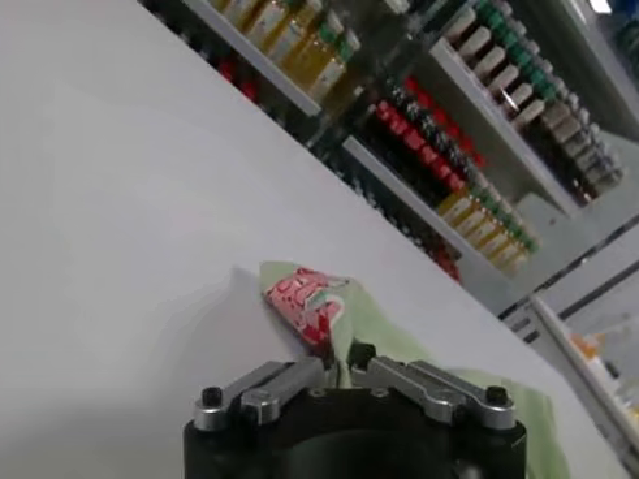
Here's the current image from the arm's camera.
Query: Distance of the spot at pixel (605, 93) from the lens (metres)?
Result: 1.47m
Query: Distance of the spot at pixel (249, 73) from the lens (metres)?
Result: 1.36m
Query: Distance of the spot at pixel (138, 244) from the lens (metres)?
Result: 0.23m
